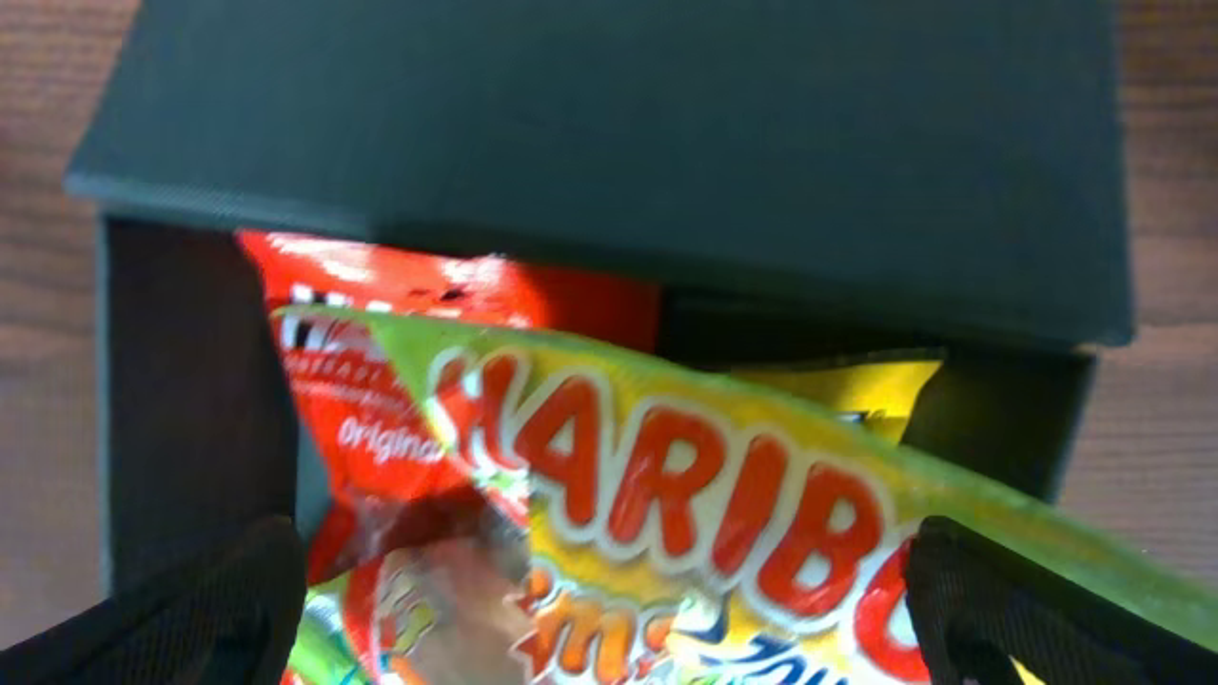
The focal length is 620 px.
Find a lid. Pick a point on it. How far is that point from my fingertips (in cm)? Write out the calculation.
Where the fingertips would meet: at (602, 566), depth ~ 9.5 cm
Lid: at (844, 155), depth ~ 12.0 cm
Ahead = object depth - fingertip depth = 12.0 - 9.5 = 2.5 cm
Right of the fingertips ~ 4.7 cm
Down from the fingertips ~ -7.1 cm
Distance = sqrt(ahead**2 + right**2 + down**2) = sqrt(2.5**2 + 4.7**2 + (-7.1)**2) = 8.9 cm
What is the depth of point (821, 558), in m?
0.102
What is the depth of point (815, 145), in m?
0.120
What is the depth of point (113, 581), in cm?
13.5
